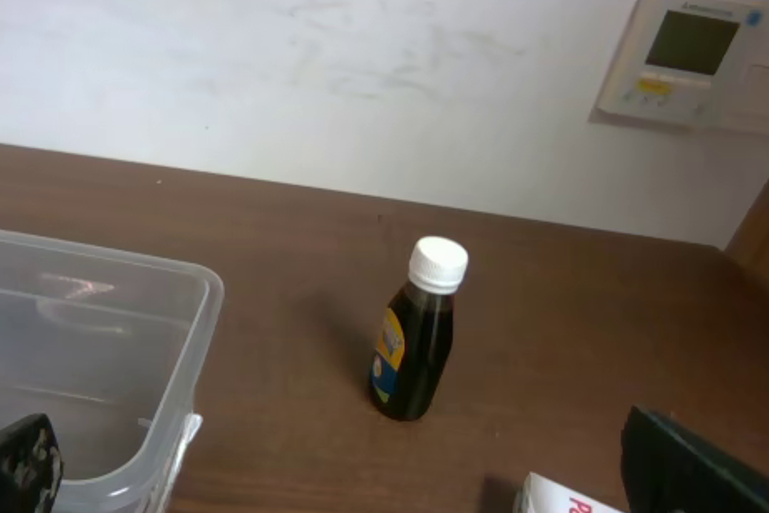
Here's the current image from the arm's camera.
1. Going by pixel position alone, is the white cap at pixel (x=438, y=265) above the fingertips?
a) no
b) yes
b
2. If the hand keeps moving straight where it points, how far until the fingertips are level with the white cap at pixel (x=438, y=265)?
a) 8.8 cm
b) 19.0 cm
b
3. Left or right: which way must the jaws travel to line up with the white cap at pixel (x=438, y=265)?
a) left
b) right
b
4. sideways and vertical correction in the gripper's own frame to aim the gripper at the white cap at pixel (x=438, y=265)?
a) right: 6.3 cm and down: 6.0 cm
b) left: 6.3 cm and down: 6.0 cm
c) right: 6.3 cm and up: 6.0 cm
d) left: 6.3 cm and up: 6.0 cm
a
